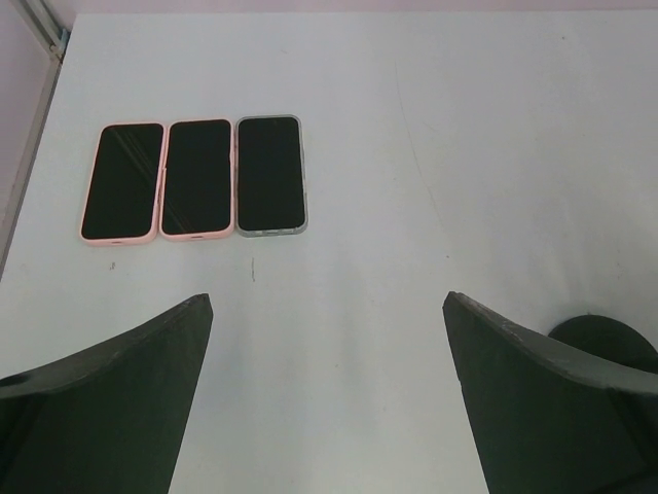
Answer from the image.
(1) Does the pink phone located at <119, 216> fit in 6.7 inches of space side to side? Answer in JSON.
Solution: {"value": true}
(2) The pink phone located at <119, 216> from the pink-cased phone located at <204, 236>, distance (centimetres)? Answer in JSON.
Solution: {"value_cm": 9.1}
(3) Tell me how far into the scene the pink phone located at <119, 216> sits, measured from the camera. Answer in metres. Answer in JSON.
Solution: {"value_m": 0.411}
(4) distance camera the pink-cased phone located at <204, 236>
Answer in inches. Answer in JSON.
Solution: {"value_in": 16.0}
